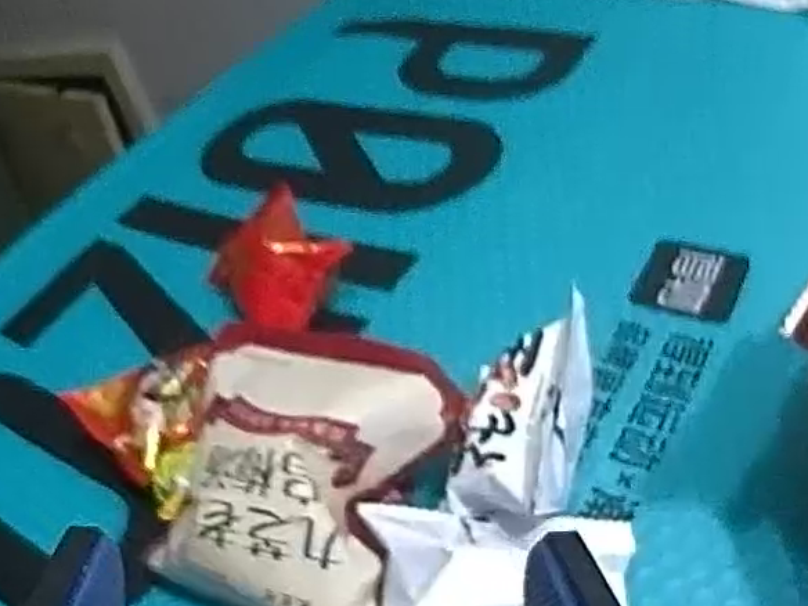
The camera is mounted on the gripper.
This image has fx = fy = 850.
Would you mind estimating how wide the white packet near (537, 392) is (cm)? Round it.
Roughly 3 centimeters.
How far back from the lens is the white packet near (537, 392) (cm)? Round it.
Close to 23 centimeters.
